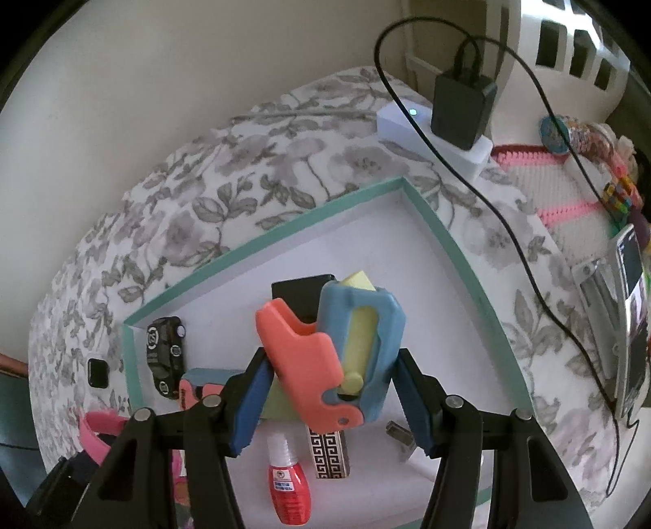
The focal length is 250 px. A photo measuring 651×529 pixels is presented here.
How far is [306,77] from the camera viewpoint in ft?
1.04

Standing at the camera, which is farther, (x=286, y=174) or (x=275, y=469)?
(x=286, y=174)

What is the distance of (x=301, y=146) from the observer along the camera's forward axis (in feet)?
0.80

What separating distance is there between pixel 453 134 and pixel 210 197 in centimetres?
25.4

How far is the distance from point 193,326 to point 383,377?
0.562 ft

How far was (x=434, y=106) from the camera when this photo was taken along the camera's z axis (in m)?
0.15

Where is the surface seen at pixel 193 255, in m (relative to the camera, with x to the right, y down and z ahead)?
(-0.139, -0.032, 0.225)

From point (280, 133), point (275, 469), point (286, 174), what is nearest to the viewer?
point (275, 469)

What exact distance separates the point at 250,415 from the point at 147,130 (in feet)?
1.55

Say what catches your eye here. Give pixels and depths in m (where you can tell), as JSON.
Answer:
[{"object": "red bottle", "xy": [289, 482], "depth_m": 0.125}, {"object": "patterned bar", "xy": [328, 454], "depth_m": 0.130}, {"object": "black block", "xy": [303, 297], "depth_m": 0.152}, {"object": "black charger", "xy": [460, 106], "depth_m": 0.134}, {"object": "phone", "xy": [631, 318]}]

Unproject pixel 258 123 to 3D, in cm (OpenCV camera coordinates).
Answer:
(-9.9, -22.4, 28.0)

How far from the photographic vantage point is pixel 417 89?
350 mm

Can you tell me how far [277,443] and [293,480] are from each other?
2.9 cm

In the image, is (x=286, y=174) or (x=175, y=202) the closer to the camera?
(x=286, y=174)

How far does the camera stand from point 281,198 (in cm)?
22.3

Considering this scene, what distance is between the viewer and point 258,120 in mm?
283

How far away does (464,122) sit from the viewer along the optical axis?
14.5 cm

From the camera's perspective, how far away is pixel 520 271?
158 millimetres
